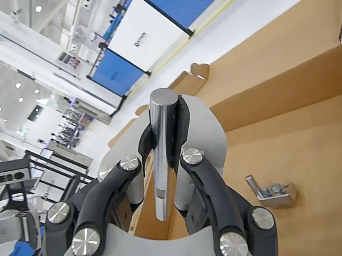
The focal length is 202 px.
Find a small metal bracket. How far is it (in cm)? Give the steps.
Position in the image: (271, 192)
Edge pixels: (251, 189), (295, 198)
Size in the image = √((295 - 251)² + (198 - 189)²) = 45 px
Actual size ≈ 4.8 cm
Depth = focal length × actual size / size in the image = 202 × 4.8 / 45 = 21.5 cm
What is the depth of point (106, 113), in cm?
477.6
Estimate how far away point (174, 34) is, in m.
3.200
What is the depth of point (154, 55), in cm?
358.7
